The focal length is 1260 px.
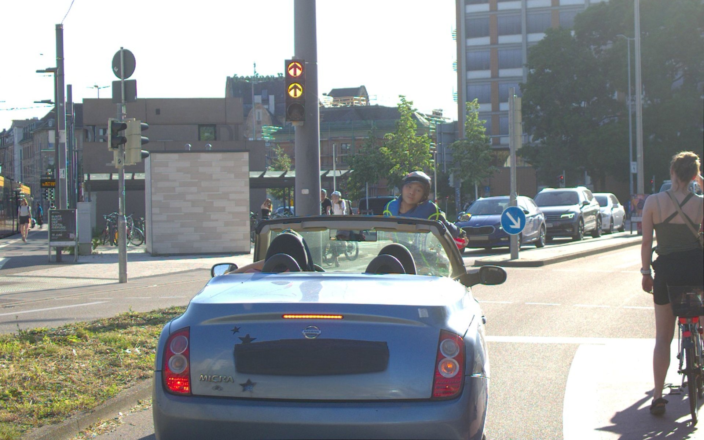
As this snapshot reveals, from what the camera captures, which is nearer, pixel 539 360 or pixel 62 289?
pixel 539 360

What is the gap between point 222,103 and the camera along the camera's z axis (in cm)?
7248

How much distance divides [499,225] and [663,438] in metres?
24.0

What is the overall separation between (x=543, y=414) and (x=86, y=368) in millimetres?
3648

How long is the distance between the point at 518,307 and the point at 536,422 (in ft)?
28.5

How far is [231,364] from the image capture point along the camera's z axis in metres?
5.86

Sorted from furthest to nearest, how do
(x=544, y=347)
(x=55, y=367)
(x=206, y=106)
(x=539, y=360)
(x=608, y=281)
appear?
(x=206, y=106), (x=608, y=281), (x=544, y=347), (x=539, y=360), (x=55, y=367)

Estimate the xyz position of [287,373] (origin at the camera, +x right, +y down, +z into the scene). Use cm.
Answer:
(-29, 73, 584)

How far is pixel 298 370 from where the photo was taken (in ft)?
19.5

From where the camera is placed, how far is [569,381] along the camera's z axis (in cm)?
1058

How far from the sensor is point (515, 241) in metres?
31.9

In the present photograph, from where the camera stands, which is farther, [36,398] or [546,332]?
[546,332]

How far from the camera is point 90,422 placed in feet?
26.2

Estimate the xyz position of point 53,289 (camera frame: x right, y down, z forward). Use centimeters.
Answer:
(-537, 133, 2276)

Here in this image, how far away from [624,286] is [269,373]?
1590cm

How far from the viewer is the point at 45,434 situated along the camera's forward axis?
298 inches

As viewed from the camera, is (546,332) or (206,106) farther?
(206,106)

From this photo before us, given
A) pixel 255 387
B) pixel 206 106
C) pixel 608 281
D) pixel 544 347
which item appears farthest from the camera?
pixel 206 106

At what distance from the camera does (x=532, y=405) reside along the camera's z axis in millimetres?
9293

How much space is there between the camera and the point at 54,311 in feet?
59.0

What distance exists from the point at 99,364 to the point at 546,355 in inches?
170

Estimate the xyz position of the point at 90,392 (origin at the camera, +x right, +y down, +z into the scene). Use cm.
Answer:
(-186, 126, 901)

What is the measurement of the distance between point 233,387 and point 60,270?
2254cm
